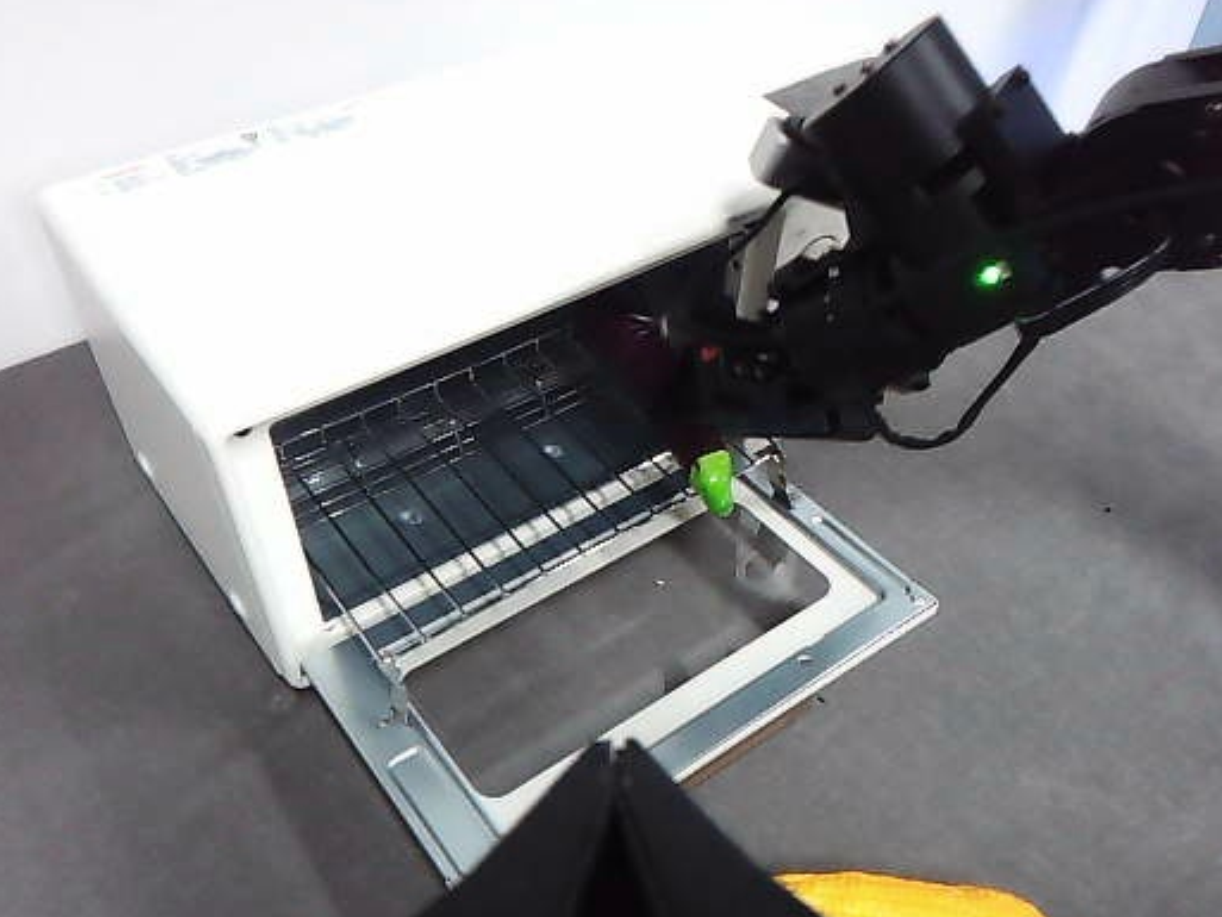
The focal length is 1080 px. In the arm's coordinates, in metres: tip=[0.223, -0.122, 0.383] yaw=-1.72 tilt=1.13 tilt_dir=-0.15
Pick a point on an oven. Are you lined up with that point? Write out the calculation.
Oven: at (382, 227)
Going straight down, the gripper lands: below the image
Gap right in the image ~ -0.107 m
Gap up in the image ~ 0.395 m
Image right, in the arm's axes = (cos(yaw), sin(yaw)) = (cos(-1.72), sin(-1.72)) = (-0.149, -0.989)
Image up, in the arm's axes = (-sin(yaw), cos(yaw)) = (0.989, -0.149)
Move = gap right * image right + gap up * image up = -0.107 * (-0.149, -0.989) + 0.395 * (0.989, -0.149) = (0.407, 0.047) m
Goal = tip + move = (0.223, -0.122) + (0.407, 0.047) = (0.630, -0.075) m
Length of the move = sqrt(0.407**2 + 0.047**2) = 0.410 m
Lined up (within 0.02 m)? 0.410 >= 0.02, so no
